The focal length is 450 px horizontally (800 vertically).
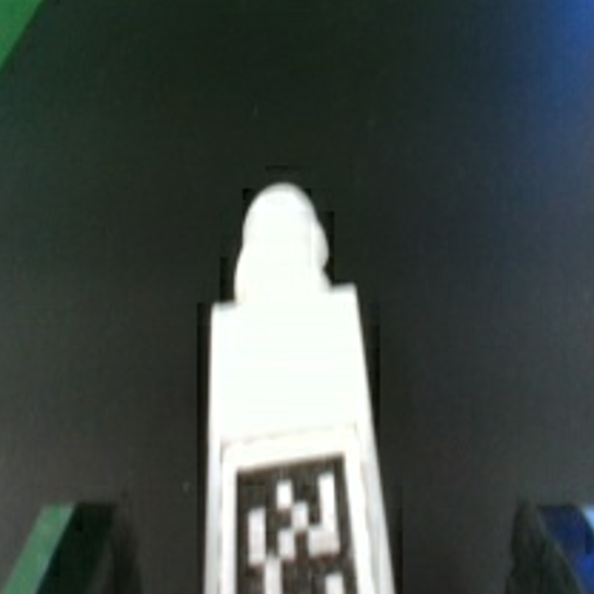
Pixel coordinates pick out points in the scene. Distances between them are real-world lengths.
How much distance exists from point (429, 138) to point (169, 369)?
99 millimetres

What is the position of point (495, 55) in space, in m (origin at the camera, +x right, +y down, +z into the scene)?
(0.077, -0.053, 0.176)

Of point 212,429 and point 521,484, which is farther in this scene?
point 521,484

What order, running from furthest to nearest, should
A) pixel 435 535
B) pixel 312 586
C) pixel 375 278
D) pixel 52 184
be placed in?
pixel 52 184 > pixel 375 278 > pixel 435 535 > pixel 312 586

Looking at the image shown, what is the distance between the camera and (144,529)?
111 mm

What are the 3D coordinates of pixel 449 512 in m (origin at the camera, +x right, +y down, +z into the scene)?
(0.037, 0.029, 0.110)

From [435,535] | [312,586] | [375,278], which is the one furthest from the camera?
[375,278]

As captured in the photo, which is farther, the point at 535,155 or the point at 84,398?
the point at 535,155

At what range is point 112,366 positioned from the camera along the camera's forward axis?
0.130 metres

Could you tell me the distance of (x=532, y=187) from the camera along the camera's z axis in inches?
5.87

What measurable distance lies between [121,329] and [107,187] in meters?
0.039

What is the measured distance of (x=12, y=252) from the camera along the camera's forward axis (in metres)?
0.148

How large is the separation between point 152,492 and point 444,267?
0.299 ft

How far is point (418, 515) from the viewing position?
0.109m

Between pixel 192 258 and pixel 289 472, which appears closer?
pixel 289 472

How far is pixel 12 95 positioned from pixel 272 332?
0.148 m

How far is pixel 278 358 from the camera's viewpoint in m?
0.093

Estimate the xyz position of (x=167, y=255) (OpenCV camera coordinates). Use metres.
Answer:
(-0.042, -0.008, 0.145)

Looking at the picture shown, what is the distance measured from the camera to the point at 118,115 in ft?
0.567

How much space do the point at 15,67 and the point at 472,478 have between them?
0.196 metres

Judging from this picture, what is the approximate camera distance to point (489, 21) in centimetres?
18.5

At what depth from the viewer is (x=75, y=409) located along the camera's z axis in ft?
0.410

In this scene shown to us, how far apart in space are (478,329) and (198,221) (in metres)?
0.089
